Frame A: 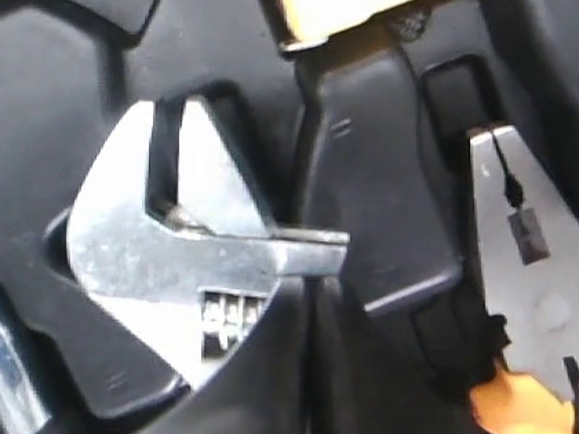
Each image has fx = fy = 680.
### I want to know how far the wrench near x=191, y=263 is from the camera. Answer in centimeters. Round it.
13

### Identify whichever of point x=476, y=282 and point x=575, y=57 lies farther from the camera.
point x=476, y=282

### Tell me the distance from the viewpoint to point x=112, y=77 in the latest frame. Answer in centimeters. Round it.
13

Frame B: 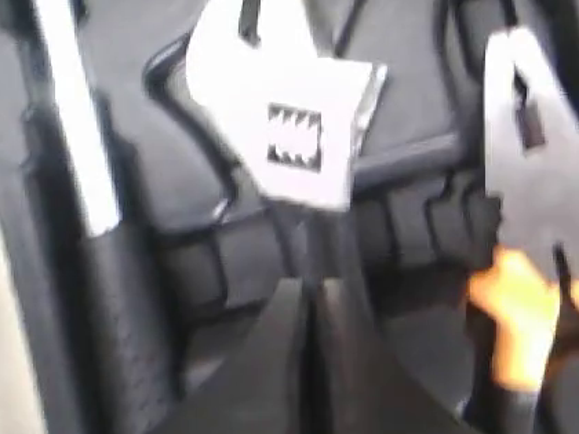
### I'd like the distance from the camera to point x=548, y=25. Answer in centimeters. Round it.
16

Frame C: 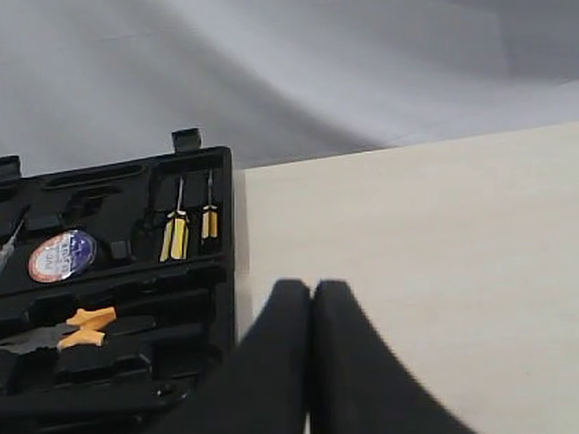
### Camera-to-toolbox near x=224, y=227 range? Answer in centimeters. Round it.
53

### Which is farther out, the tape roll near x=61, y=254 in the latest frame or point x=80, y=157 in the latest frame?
point x=80, y=157 in the latest frame

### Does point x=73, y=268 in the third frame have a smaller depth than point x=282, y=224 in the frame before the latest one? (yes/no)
no

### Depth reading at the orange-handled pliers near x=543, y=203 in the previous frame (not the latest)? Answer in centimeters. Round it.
16

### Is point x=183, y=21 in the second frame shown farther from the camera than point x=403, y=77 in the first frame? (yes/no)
yes

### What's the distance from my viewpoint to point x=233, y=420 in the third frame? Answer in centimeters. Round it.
7

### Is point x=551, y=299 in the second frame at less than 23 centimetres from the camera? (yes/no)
yes

